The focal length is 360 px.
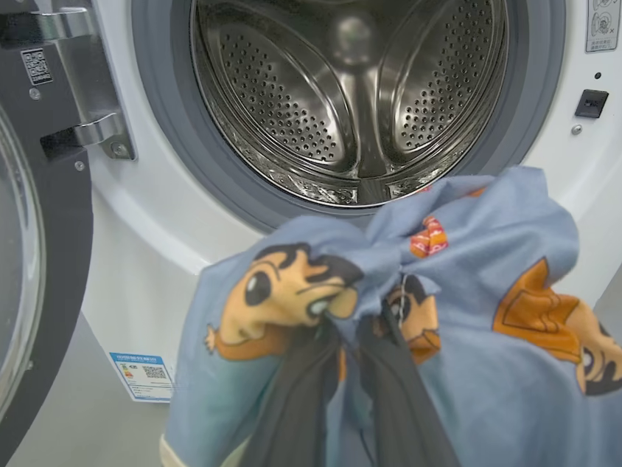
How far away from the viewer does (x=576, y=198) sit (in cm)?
28.9

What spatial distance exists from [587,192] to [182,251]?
36.8 centimetres

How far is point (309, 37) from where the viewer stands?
497mm

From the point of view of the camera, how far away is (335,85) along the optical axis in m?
0.536

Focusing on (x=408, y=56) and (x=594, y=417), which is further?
(x=408, y=56)

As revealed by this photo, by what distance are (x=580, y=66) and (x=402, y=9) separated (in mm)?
302

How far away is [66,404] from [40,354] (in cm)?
35.3

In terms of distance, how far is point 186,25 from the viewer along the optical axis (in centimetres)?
26.3

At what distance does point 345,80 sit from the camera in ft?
1.752

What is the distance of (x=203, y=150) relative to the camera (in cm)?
30.6

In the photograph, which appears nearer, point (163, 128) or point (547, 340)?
point (547, 340)

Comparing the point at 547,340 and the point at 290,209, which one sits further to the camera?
the point at 290,209

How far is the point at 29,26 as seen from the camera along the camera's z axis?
22.0 centimetres

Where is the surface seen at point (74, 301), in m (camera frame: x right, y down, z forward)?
(-0.170, 0.049, 0.284)

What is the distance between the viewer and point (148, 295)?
1.281 ft

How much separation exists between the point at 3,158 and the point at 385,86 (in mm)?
460

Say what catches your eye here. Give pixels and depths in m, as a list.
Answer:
- drum [353,79]: 0.534 m

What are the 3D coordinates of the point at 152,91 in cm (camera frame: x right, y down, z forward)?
(-11.4, -10.3, 27.5)
